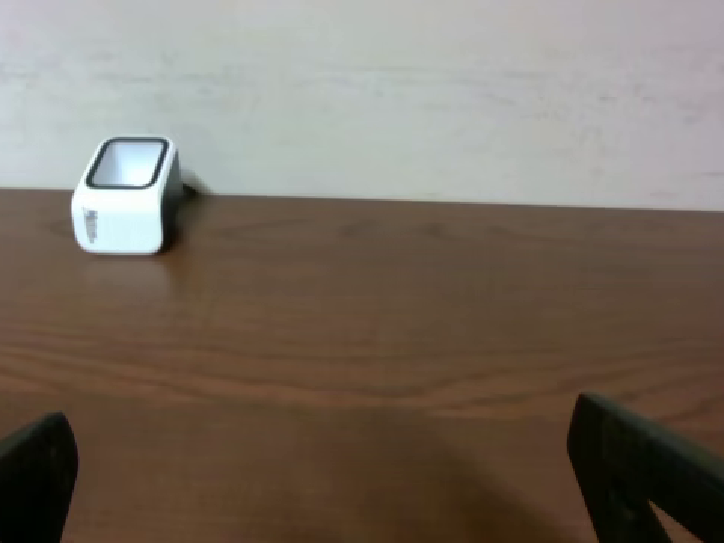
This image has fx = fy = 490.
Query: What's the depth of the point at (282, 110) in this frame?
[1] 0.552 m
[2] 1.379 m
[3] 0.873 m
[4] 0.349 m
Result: 1
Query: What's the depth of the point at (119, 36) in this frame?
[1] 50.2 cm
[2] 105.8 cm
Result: 1
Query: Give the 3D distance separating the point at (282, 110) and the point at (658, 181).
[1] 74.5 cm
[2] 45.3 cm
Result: 2
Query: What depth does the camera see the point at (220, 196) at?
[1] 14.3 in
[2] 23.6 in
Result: 2
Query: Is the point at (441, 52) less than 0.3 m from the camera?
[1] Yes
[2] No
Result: 2
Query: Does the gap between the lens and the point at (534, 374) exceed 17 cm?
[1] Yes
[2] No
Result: 1
